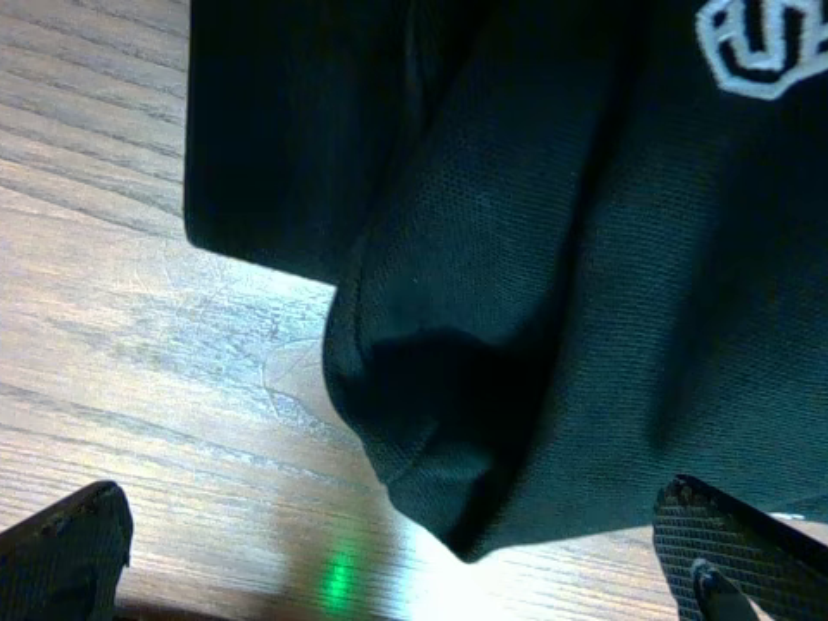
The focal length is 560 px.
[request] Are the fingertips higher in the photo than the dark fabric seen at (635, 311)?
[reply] no
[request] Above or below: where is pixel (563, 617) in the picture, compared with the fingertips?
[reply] below
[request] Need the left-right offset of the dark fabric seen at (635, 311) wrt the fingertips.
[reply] right by 5.5cm
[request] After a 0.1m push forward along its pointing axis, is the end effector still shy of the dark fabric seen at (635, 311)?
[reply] no
